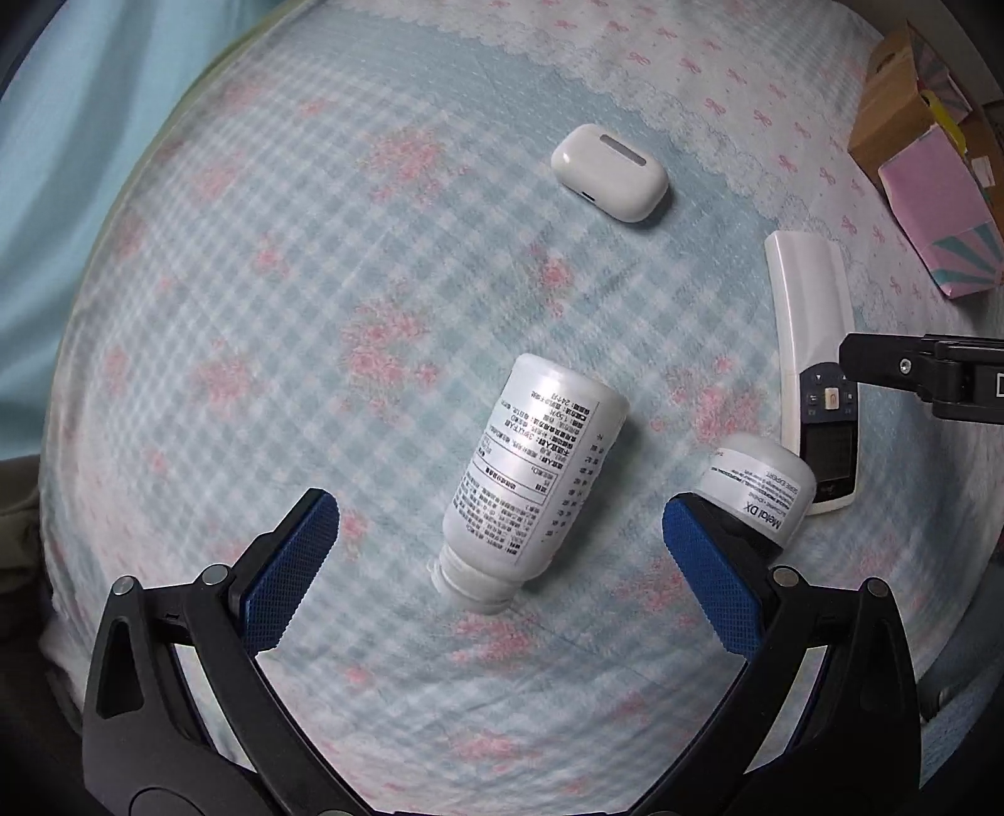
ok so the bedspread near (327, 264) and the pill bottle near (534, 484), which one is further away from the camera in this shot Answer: The bedspread
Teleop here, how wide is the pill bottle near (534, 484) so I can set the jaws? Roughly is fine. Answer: Approx. 5 cm
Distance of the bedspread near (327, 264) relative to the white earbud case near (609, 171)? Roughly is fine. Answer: Approx. 15 cm
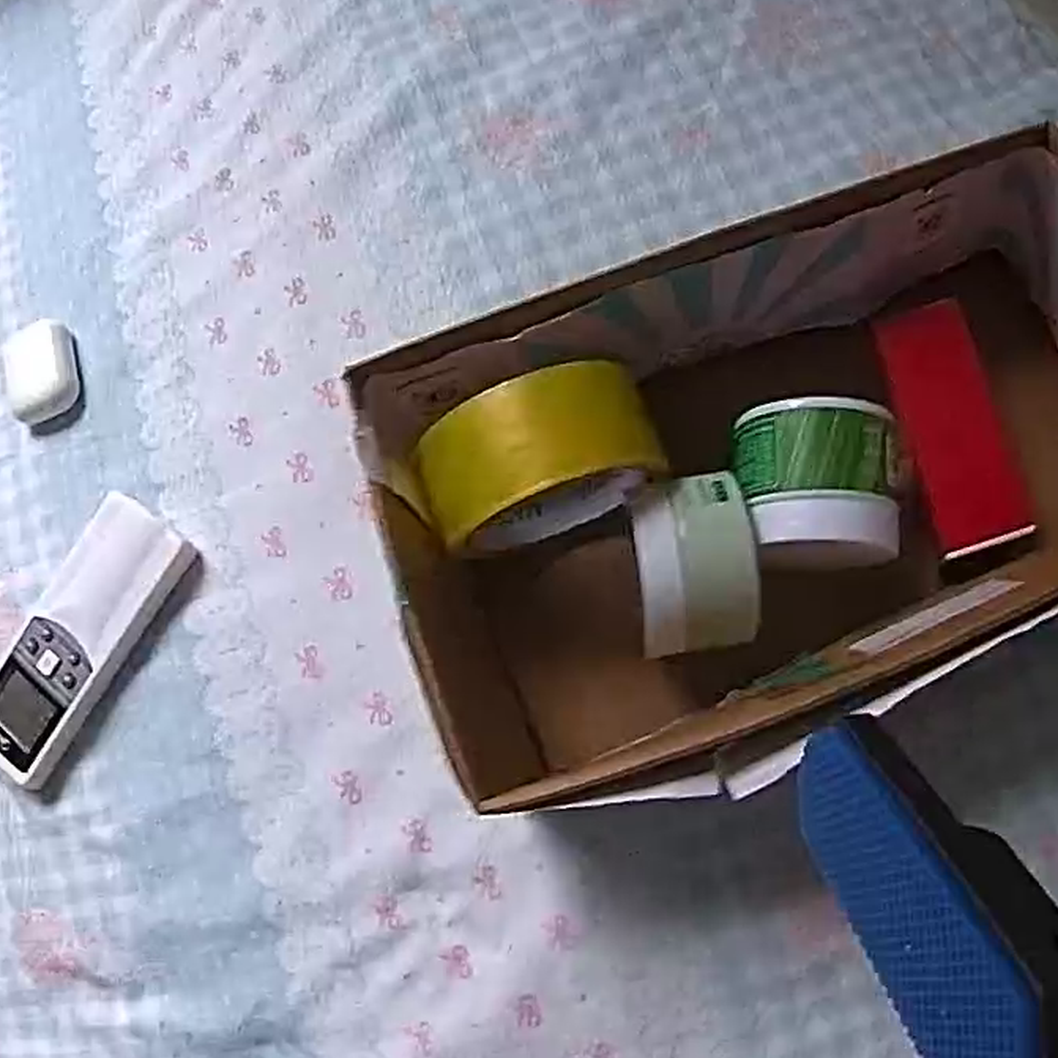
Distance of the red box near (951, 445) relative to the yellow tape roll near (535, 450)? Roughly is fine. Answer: Approx. 18 cm
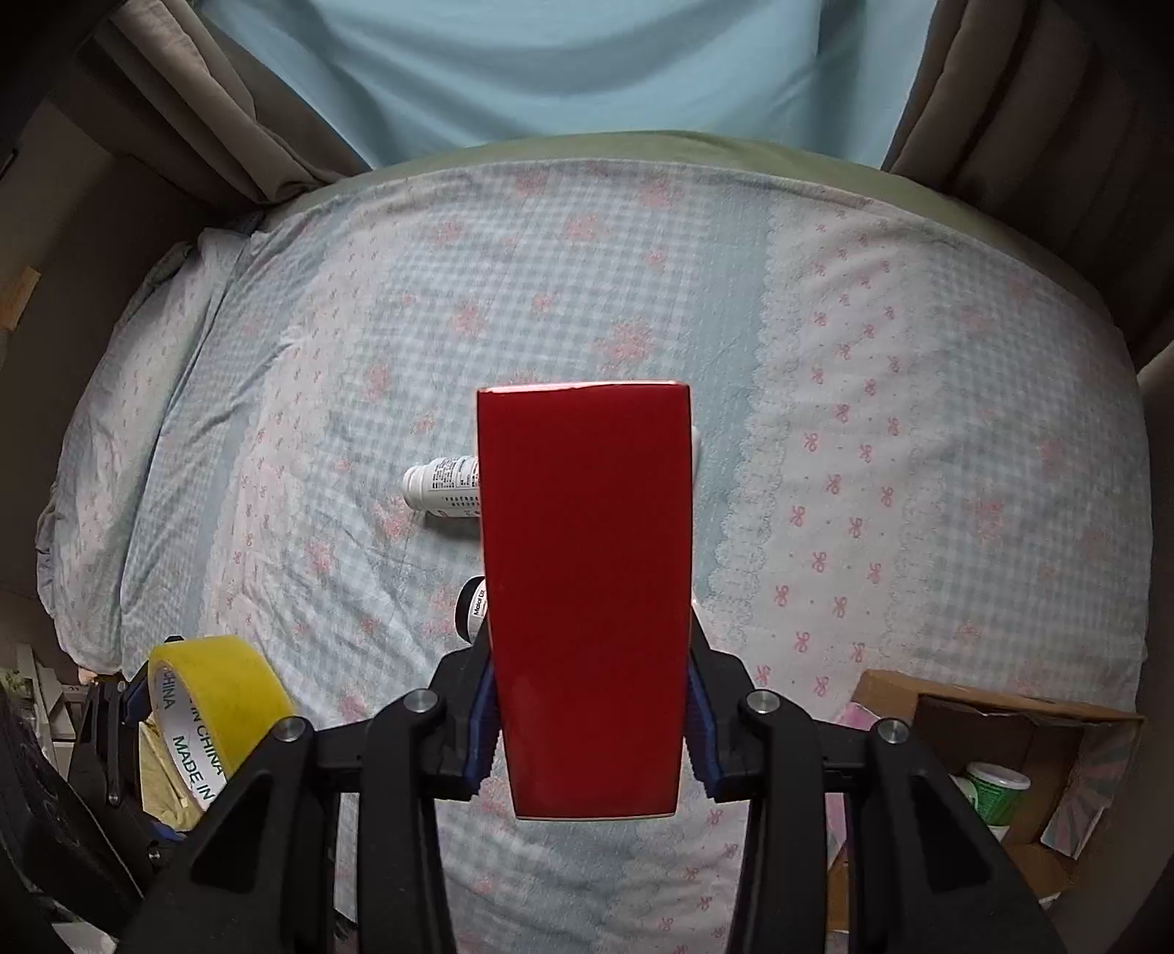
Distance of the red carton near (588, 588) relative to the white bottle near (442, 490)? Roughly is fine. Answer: Approx. 28 cm
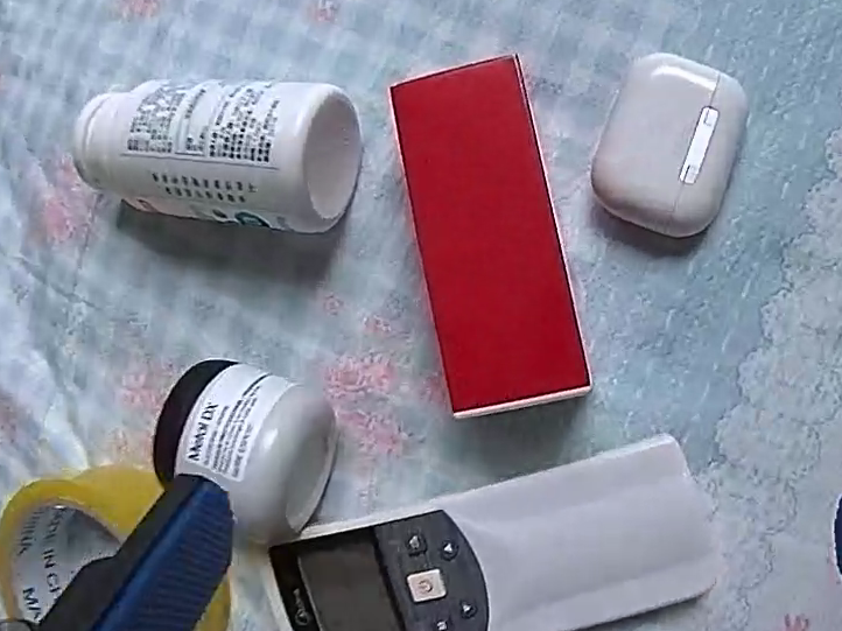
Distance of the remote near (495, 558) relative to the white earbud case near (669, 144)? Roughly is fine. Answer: Approx. 15 cm
